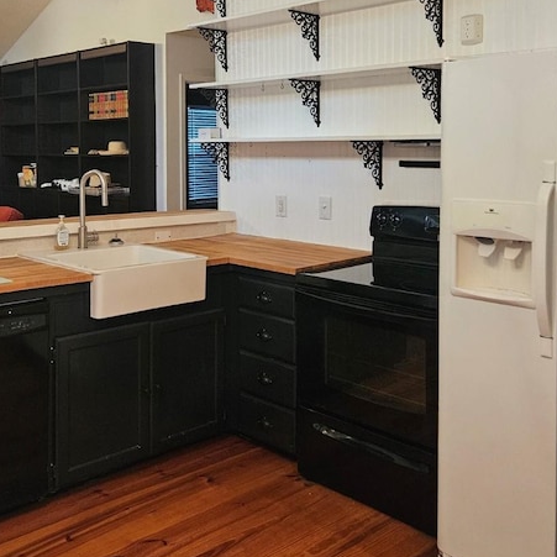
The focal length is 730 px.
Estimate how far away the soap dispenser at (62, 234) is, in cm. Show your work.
Edges: (62, 215), (62, 249)
Physical span ≈ 15.7 cm
Apparent span = 249 - 215 = 34 px
Distance from the camera = focal length * physical span / apparent span = 730 * 15.7 / 34 = 337.1 cm
